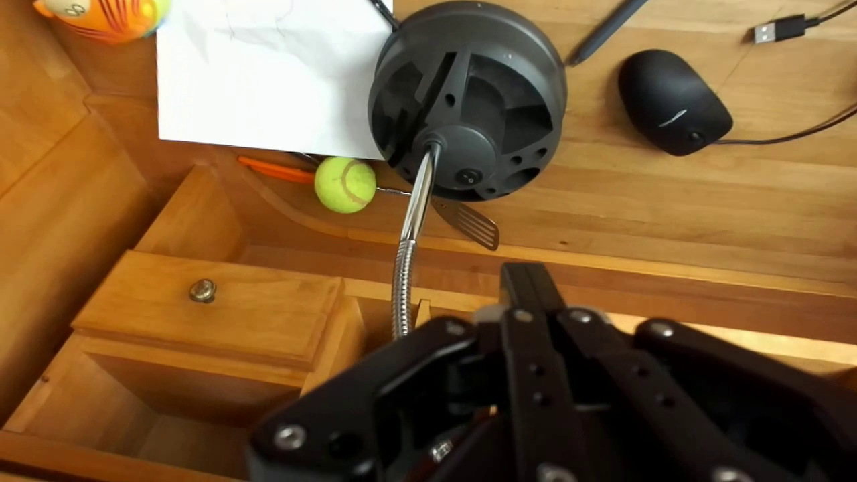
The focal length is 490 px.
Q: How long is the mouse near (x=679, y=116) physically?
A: 9.9 cm
